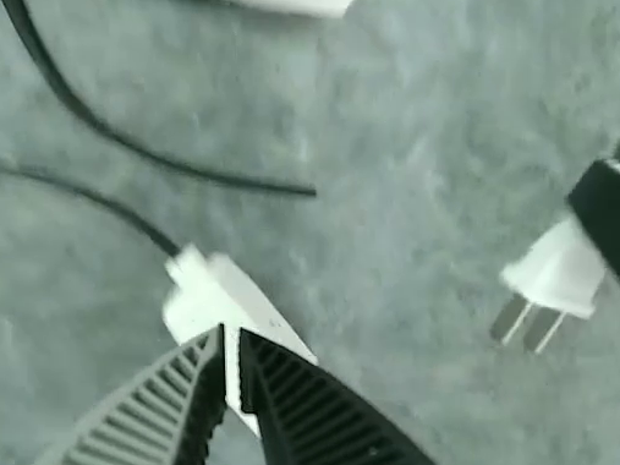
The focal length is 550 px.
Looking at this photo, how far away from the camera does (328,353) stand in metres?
0.20

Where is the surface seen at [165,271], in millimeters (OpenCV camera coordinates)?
(-44, 12, 166)

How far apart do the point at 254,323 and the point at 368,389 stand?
7.4cm

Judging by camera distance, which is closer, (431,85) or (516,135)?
(431,85)

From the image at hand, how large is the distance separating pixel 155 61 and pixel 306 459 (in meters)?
0.13

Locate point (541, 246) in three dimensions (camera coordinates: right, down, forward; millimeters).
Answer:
(62, 4, 151)

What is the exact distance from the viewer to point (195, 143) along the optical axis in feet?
0.56

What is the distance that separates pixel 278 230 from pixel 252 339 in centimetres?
7.2

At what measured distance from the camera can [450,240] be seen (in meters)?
0.23

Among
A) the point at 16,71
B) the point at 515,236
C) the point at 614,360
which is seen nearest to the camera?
the point at 16,71

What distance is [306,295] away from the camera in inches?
7.52

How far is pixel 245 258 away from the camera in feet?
0.59

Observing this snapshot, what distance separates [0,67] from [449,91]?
16.1 centimetres

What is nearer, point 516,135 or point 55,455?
point 55,455

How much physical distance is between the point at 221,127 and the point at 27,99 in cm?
5.6

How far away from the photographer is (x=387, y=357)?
0.21 meters

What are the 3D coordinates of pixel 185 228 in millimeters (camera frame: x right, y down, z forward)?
(-39, -1, 170)

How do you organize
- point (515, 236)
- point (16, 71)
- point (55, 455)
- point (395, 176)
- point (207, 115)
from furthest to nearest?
point (515, 236)
point (395, 176)
point (207, 115)
point (16, 71)
point (55, 455)

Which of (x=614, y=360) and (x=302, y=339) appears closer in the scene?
(x=302, y=339)

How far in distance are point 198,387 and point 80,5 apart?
0.387 feet

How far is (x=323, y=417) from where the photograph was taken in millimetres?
95

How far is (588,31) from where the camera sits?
0.892 feet

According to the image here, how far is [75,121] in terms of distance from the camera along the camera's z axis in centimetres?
15.5
